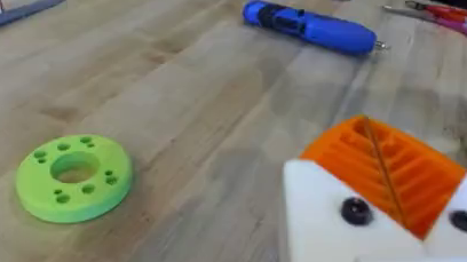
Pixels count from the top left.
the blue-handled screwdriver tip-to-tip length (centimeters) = 20.9
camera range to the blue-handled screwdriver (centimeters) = 61.2
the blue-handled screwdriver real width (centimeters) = 4.4
